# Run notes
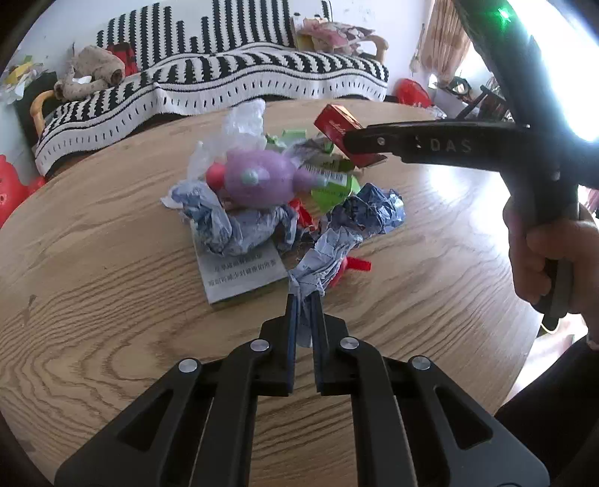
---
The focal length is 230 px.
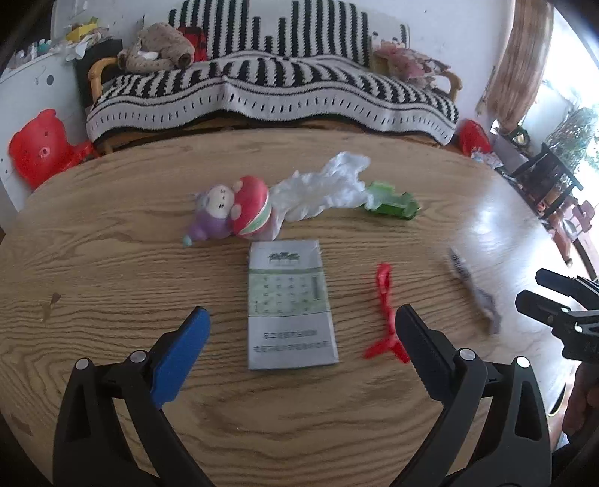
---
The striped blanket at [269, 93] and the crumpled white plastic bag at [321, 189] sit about 26.2 inches from each other.
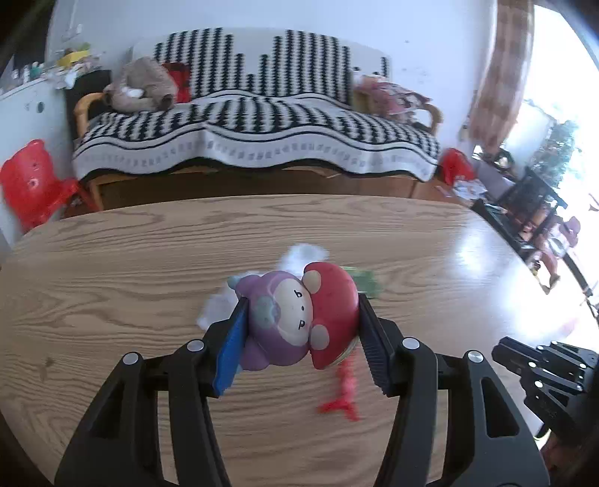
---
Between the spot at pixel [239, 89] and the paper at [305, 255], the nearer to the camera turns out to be the paper at [305, 255].
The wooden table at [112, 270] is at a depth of 8.7 inches.
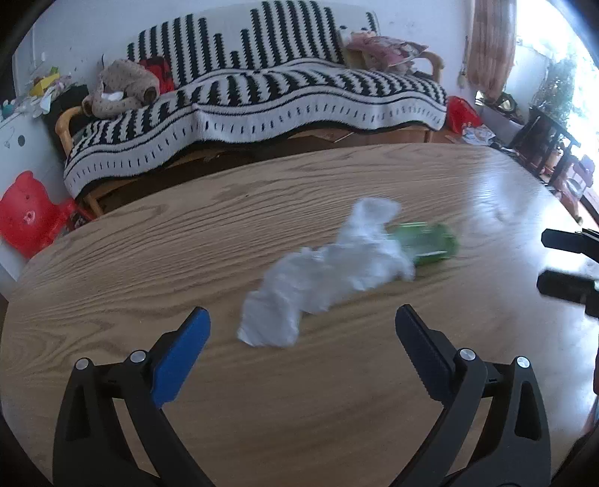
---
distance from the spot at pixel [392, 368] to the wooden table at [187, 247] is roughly 8.0 inches
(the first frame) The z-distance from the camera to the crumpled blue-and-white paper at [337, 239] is 5.3 inches.
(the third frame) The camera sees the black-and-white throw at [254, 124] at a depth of 28.0 inches.
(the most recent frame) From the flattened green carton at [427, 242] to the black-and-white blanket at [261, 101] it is 26.2 inches.
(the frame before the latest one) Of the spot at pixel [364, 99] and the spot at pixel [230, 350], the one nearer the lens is the spot at pixel [230, 350].
